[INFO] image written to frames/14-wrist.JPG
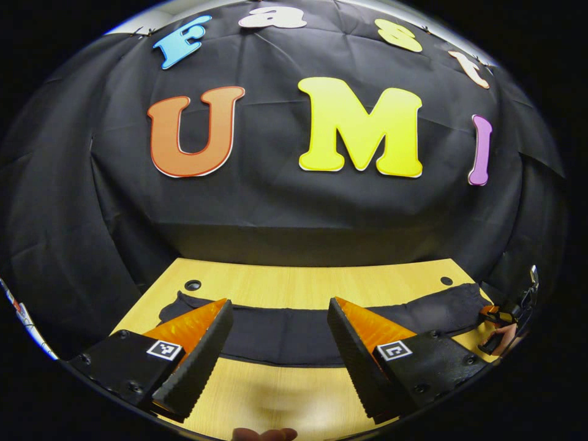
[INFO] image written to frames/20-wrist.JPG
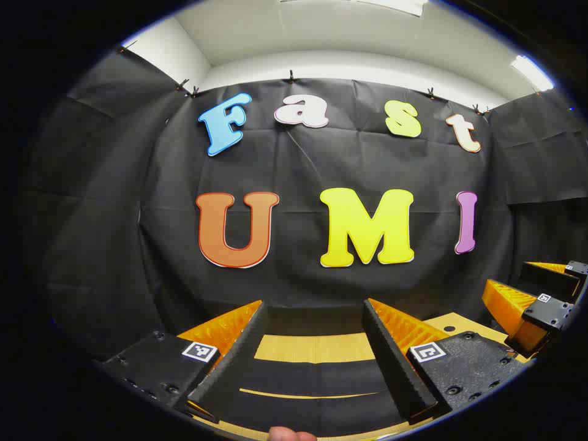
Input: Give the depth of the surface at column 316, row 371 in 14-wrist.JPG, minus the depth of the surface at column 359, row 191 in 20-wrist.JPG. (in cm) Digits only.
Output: -37.2
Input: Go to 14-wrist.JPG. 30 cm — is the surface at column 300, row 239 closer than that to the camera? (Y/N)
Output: N
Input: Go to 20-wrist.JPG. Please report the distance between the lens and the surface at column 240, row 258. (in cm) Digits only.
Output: 63.7
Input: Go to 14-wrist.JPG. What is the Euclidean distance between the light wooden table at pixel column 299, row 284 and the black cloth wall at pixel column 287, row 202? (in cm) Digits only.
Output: 27.4
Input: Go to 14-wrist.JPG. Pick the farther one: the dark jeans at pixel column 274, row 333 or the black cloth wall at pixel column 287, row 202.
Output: black cloth wall
